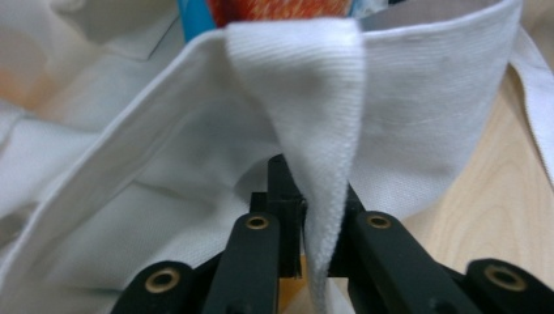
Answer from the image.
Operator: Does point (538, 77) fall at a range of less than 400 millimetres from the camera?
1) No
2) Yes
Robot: 2
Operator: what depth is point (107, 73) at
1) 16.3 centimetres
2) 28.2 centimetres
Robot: 1
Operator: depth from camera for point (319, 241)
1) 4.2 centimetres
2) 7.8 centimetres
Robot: 2
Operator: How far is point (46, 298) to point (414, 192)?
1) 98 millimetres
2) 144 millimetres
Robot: 2
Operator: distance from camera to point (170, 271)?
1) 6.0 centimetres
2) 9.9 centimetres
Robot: 1
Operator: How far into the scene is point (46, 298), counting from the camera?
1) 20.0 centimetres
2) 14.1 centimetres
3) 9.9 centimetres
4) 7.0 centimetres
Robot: 3
